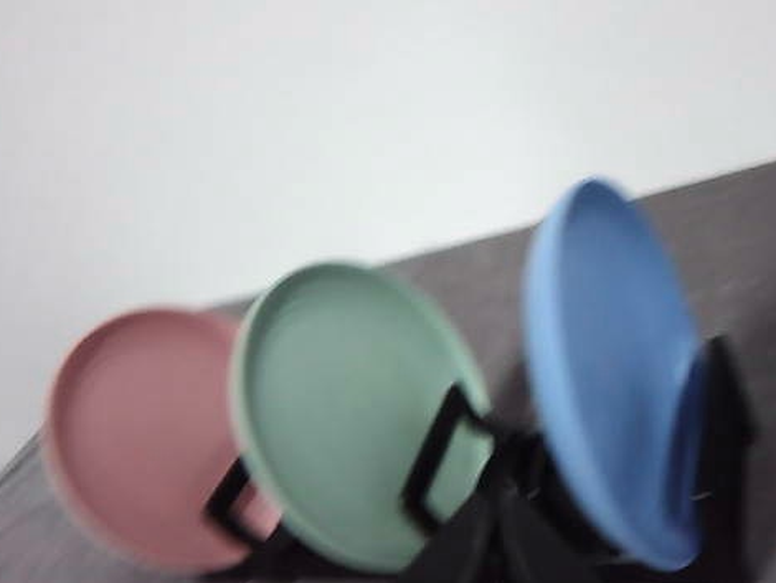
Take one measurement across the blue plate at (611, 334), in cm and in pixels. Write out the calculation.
Actual size: about 18.2 cm
Edge pixels: (592, 180), (639, 560)
Size in the image = sqrt((639 - 592)^2 + (560 - 180)^2) = 383 px
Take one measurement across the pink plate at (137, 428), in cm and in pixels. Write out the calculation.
Actual size: about 18.3 cm
Edge pixels: (135, 312), (148, 564)
Size in the image = sqrt((148 - 135)^2 + (564 - 312)^2) = 252 px
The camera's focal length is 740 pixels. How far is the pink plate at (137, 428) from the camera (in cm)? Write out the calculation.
Distance from the camera = focal length * actual size / size in the image = 740 * 18.3 / 252 = 53.7 cm
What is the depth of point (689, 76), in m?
0.678
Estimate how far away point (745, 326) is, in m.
0.539
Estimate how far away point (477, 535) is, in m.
0.105
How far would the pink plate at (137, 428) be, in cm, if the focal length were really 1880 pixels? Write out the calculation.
Distance from the camera = focal length * actual size / size in the image = 1880 * 18.3 / 252 = 136.5 cm
